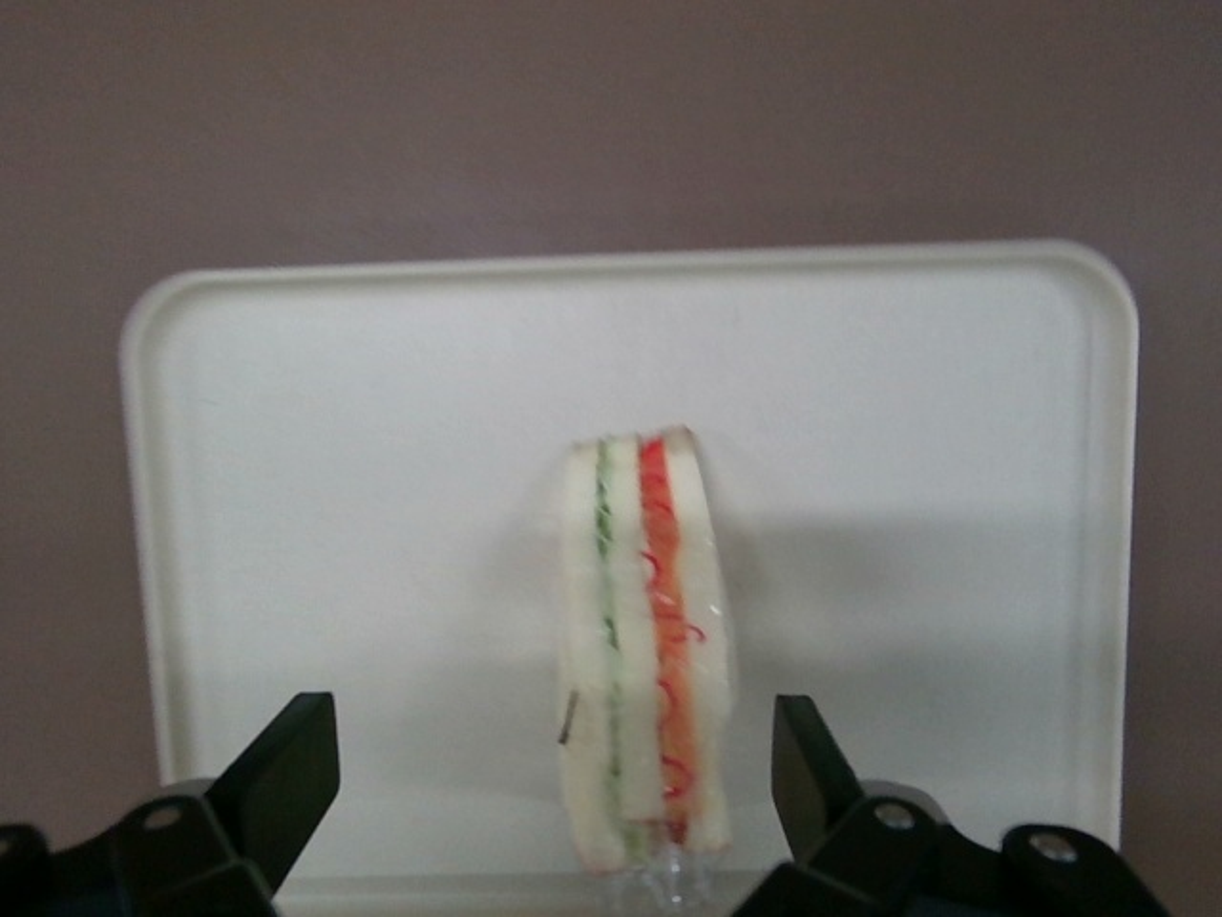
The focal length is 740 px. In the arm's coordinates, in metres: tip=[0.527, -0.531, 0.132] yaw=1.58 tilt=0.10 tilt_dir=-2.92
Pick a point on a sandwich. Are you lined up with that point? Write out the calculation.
Sandwich: pixel (644, 648)
Spot straight below the gripper: (582, 614)
Error right in the image ~ 0.020 m
Error up in the image ~ -0.009 m
Image right, in the arm's axes = (cos(yaw), sin(yaw)) = (cos(1.58), sin(1.58)) = (-0.009, 1.000)
Image up, in the arm's axes = (-sin(yaw), cos(yaw)) = (-1.000, -0.009)
Move = error right * image right + error up * image up = 0.020 * (-0.009, 1.000) + (-0.009) * (-1.000, -0.009) = (0.009, 0.020) m
Goal = tip + move = (0.527, -0.531) + (0.009, 0.020) = (0.536, -0.511) m
Distance to move = sqrt(0.009**2 + 0.020**2) = 0.022 m
Lined up (within 0.02 m)? 0.022 >= 0.02, so no
